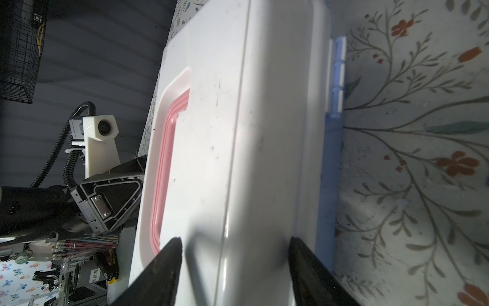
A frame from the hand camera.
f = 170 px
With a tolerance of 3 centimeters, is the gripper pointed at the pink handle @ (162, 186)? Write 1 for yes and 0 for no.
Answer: 0
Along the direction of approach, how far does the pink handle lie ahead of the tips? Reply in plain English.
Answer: The axial distance from the jaws to the pink handle is 6.6 centimeters.
